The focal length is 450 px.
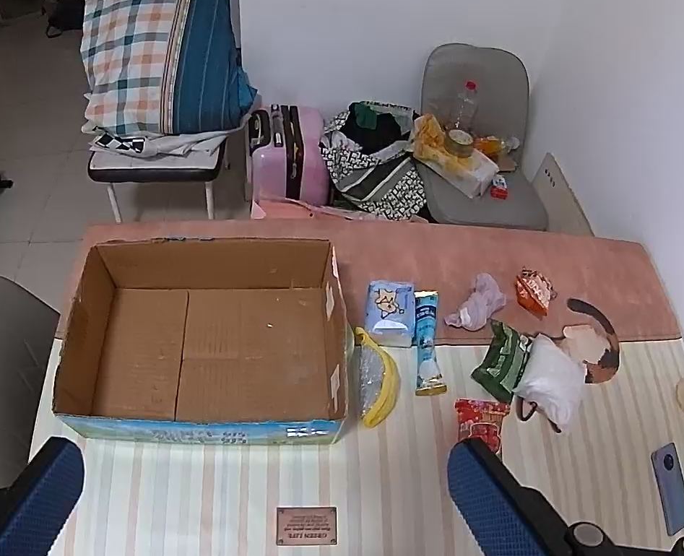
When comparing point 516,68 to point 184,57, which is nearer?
point 184,57

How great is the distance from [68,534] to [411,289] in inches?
23.76

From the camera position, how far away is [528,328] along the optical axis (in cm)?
71.0

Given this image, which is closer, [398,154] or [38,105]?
[398,154]

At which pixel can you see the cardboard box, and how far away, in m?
(203,433), 0.466 m

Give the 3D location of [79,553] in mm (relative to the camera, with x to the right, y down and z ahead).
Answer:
(-318, 350, 407)

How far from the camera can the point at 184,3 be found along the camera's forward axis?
113.0 cm

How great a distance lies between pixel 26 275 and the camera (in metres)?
1.434

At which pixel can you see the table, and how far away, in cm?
(187, 541), 44.9 cm

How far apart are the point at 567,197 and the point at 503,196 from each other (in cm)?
21.4

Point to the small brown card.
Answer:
(306, 526)

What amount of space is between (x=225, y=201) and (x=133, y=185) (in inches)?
17.11

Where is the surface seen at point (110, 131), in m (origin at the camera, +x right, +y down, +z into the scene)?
(-0.707, -0.478, 1.203)

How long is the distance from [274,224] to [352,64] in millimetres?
830

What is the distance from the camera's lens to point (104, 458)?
487 millimetres

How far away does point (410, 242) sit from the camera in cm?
77.7

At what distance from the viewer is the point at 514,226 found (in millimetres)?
1290

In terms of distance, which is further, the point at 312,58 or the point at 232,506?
the point at 312,58

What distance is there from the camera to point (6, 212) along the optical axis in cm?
160.1

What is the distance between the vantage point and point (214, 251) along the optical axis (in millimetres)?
597
